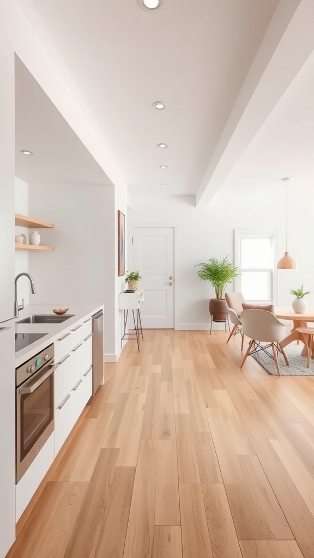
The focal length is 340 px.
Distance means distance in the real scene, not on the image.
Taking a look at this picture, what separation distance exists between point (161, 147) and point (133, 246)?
120 inches

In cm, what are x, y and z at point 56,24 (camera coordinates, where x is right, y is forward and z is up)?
(-56, 190, 143)

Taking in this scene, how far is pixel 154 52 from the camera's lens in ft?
7.09

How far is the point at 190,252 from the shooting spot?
685 centimetres

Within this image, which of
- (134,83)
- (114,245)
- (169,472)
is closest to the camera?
(169,472)

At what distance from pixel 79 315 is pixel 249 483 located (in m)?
1.80

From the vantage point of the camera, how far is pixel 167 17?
185 cm

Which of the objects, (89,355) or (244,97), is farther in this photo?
(89,355)

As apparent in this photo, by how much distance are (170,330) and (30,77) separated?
5.46 m

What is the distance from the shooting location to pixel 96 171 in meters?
3.72

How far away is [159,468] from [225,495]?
45 centimetres

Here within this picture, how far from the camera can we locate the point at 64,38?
202 centimetres

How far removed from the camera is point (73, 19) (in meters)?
1.86

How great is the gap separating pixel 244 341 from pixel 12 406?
15.4ft

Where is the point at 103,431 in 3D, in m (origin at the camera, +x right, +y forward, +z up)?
(-0.42, 2.66, -1.20)

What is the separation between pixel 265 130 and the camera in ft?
11.4

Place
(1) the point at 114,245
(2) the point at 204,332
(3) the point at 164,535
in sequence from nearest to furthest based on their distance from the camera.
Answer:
(3) the point at 164,535 < (1) the point at 114,245 < (2) the point at 204,332

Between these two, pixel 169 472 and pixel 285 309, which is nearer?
pixel 169 472

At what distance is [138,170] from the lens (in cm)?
501

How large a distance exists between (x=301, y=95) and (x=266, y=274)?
4.63 metres

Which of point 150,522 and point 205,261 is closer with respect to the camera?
point 150,522

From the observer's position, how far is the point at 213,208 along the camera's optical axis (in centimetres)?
684

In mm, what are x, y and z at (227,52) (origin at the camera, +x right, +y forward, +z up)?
(451, 2168, 1458)
